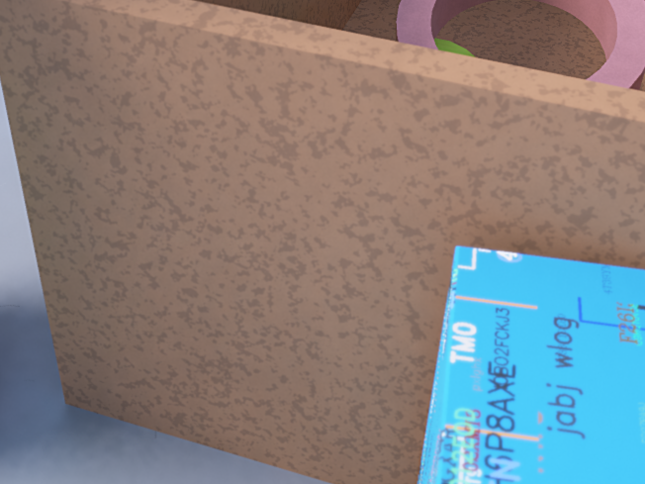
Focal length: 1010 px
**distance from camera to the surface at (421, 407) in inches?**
Roughly 12.4 in.

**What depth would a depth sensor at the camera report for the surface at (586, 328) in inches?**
It's 9.1 in away.

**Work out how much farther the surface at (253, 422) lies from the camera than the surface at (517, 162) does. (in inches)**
Around 4.0 in, I think.

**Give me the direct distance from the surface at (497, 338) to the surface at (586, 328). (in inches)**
roughly 0.8 in

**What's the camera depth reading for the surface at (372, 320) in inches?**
Estimated at 11.7 in.

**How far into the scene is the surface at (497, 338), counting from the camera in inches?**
Roughly 9.0 in.

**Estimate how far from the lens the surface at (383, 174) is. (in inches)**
I'd estimate 10.3 in.

